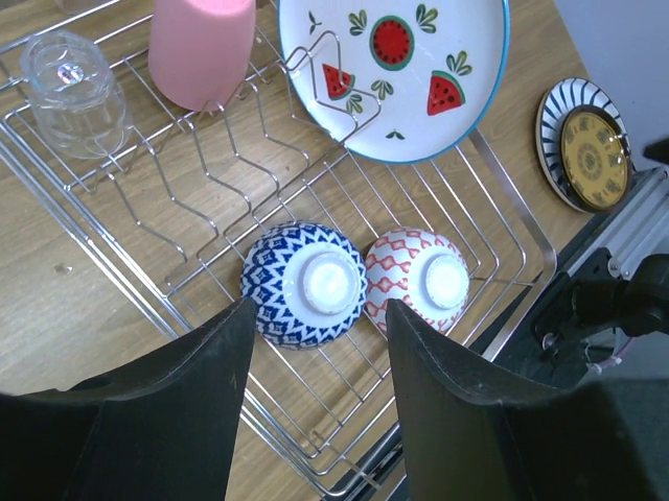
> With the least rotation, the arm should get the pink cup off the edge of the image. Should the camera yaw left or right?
right
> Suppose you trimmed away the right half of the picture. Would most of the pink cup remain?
yes
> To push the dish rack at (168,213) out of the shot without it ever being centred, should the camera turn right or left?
right
